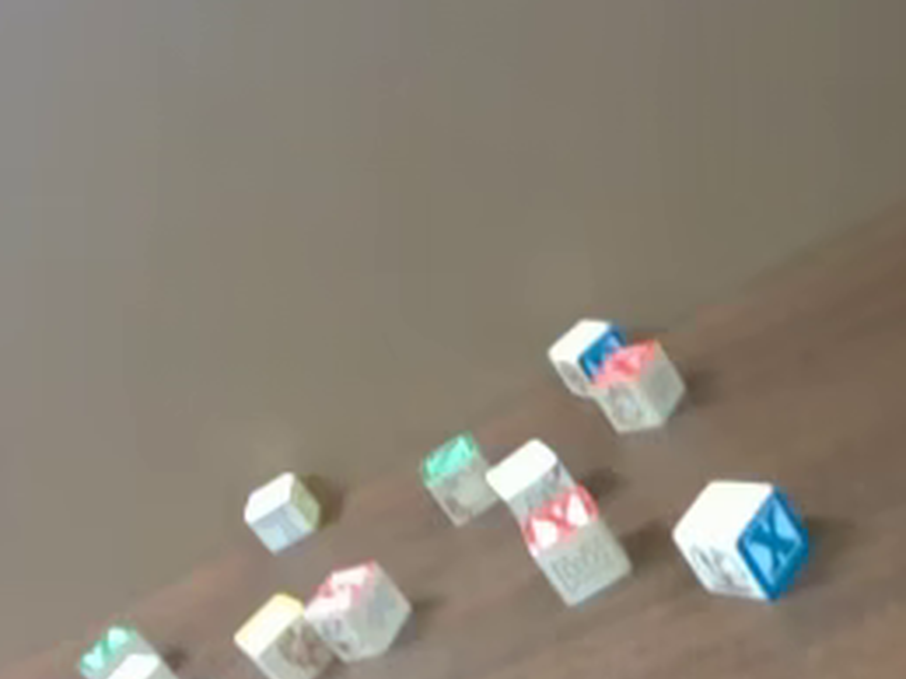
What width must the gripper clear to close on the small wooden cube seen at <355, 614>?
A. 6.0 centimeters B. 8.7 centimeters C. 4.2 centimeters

C

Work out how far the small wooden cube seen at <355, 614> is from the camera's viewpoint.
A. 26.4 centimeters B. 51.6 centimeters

B

